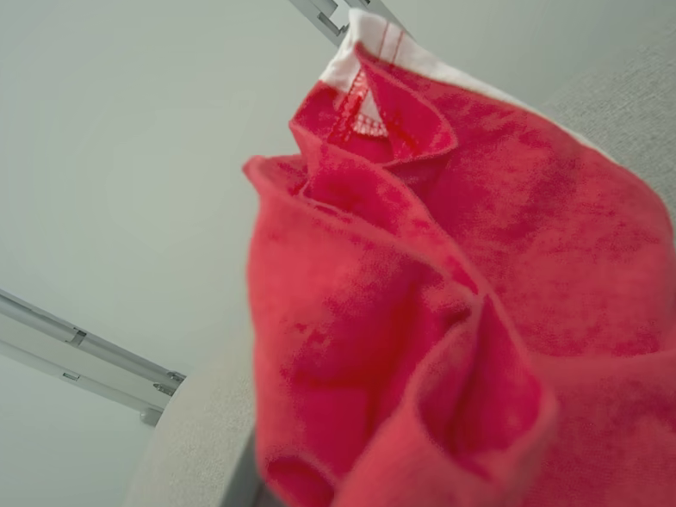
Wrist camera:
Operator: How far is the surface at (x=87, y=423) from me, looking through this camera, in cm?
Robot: It's 104.0cm away.
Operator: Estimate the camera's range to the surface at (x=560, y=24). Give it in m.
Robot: About 0.509m from the camera.
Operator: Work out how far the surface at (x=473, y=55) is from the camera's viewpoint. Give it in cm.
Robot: It's 54.6cm away.
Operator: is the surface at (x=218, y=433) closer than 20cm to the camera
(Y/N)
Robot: N.
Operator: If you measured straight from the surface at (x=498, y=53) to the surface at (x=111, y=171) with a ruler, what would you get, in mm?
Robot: About 642mm.
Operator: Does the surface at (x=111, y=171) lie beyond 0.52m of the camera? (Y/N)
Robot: Y.
